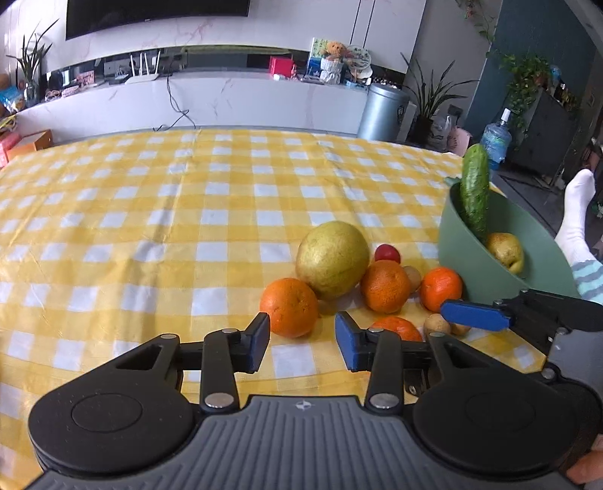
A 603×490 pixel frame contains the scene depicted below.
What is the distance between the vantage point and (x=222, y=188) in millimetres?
346

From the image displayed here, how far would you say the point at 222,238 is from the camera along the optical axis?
0.924 ft

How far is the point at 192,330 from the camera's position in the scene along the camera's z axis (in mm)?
203

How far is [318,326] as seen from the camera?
0.745ft

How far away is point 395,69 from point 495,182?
117.9cm

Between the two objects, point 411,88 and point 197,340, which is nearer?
point 197,340

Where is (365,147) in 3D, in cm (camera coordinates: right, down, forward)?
(12.8, -21.1, 53.2)

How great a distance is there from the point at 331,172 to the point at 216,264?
0.808 feet

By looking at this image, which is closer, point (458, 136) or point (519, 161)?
point (458, 136)

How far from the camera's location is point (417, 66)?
166.5cm

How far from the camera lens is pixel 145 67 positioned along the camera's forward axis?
127.1cm

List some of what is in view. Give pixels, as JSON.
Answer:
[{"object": "white sock", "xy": [576, 210]}]

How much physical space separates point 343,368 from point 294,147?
0.38 meters

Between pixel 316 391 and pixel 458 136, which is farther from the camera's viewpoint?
pixel 458 136

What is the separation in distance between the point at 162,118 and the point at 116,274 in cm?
155.5

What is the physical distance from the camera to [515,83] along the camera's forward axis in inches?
66.22

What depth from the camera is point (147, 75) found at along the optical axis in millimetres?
1268

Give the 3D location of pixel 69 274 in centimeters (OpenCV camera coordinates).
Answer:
(-23.2, 2.3, 20.7)
